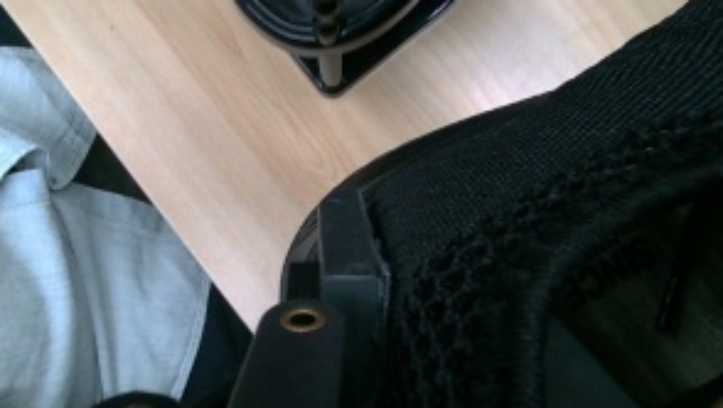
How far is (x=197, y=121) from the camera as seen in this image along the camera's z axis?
1.303 feet

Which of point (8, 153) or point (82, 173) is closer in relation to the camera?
point (8, 153)

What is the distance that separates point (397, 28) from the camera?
0.391 metres

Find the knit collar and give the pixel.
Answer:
[451,269]

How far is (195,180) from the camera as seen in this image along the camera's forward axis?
39.5 cm

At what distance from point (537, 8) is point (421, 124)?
0.409ft

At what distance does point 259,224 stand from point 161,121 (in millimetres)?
109

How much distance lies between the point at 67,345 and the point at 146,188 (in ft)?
0.423

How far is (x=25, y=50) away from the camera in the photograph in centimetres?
45.9

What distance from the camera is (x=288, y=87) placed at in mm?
400

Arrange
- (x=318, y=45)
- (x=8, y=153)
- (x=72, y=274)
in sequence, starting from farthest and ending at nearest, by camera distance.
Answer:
(x=72, y=274) > (x=8, y=153) > (x=318, y=45)

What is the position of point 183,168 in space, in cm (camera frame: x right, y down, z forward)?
(-13.4, -2.7, 39.5)

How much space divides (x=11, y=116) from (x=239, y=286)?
261 millimetres

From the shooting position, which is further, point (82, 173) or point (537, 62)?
point (82, 173)

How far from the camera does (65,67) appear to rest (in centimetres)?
39.6

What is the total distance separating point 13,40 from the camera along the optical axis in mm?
466

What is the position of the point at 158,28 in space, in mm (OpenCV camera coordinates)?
(-156, -135, 399)

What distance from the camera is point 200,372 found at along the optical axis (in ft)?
1.528
